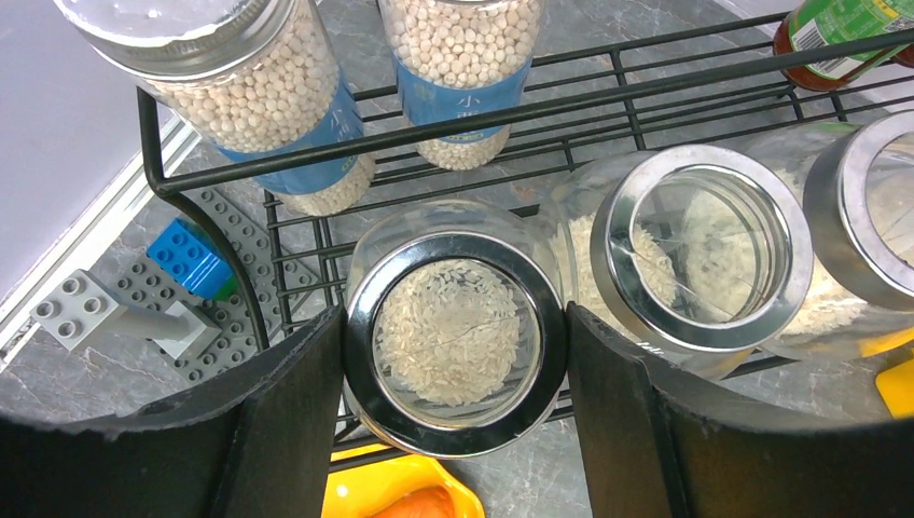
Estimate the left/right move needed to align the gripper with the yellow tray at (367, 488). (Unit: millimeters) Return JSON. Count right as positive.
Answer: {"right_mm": -72}
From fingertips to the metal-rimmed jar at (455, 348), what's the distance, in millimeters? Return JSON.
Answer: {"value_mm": 15}
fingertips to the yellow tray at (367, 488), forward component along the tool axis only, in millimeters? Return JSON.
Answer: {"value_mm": 13}
